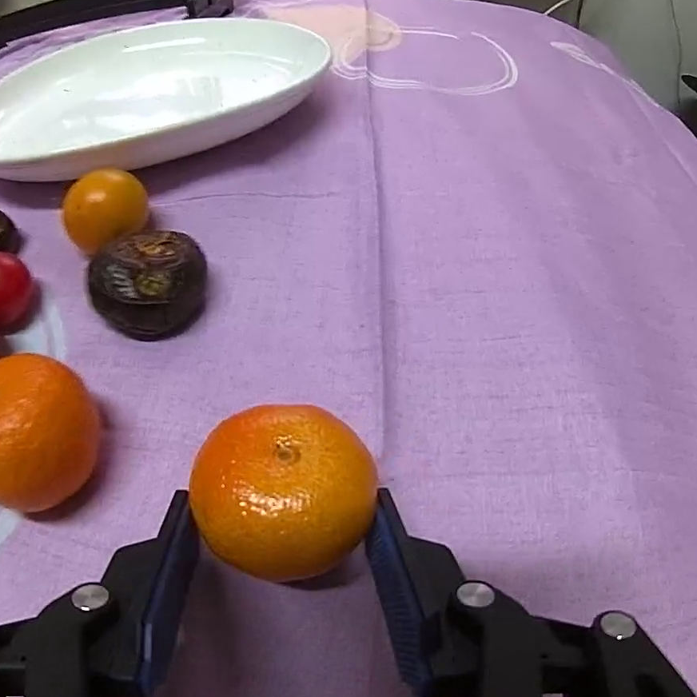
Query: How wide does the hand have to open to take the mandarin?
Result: 4.1 cm
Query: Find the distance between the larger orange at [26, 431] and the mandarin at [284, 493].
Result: 6.7 cm
